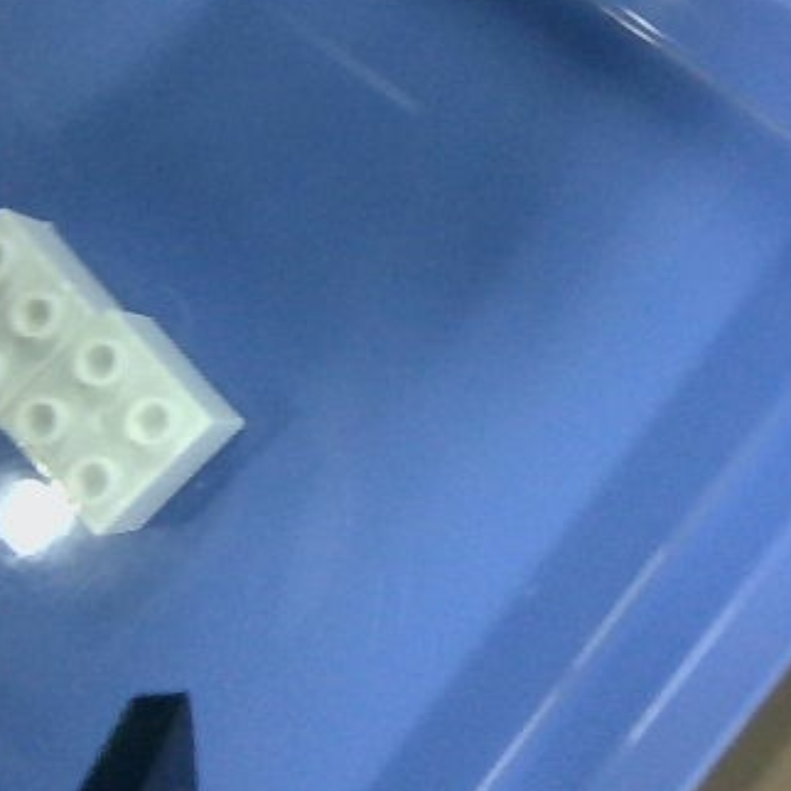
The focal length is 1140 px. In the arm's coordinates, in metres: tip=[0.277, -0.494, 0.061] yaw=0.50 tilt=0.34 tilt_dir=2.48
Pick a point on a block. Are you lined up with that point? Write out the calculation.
Block: at (104, 404)
Spot straight below the gripper: (560, 661)
Gap right in the picture ≈ -0.085 m
Gap up in the picture ≈ 0.051 m
Picture right, in the arm's axes = (cos(yaw), sin(yaw)) = (cos(0.50), sin(0.50)) = (0.878, 0.479)
Picture up, in the arm's axes = (-sin(yaw), cos(yaw)) = (-0.479, 0.878)
Move = gap right × picture right + gap up × picture up = -0.085 × (0.878, 0.479) + 0.051 × (-0.479, 0.878) = (-0.099, 0.004) m
Target = tip + move = (0.277, -0.494) + (-0.099, 0.004) = (0.178, -0.490) m
Distance to move = √((-0.099)² + 0.004²) = 0.099 m
Lined up (within 0.02 m)? 0.099 ≥ 0.02, so no
